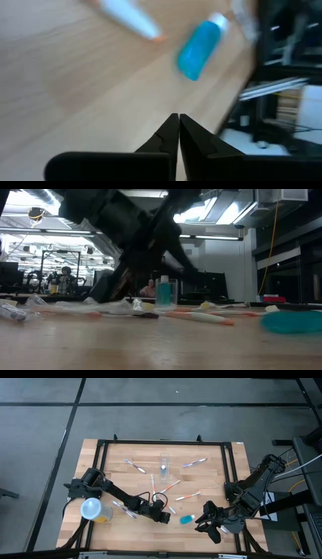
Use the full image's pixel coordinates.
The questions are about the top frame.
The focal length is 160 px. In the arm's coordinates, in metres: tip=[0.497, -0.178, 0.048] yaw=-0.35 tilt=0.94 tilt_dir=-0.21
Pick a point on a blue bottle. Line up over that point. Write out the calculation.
Blue bottle: pixel (200, 42)
Going straight down, the gripper lands at: (130, 107)
Error right in the image ≈ 0.101 m
Error up in the image ≈ 0.056 m
Image right, in the arm's axes = (cos(yaw), sin(yaw)) = (cos(-0.35), sin(-0.35)) = (0.939, -0.343)
Image up, in the arm's axes = (-sin(yaw), cos(yaw)) = (0.343, 0.939)
Move = error right × image right + error up × image up = 0.101 × (0.939, -0.343) + 0.056 × (0.343, 0.939) = (0.114, 0.018) m
Goal = tip + move = (0.497, -0.178) + (0.114, 0.018) = (0.611, -0.160) m
Length of the move = √(0.114² + 0.018²) = 0.115 m
Lined up before moving (within 0.02 m)? 0.115 ≥ 0.02, so no
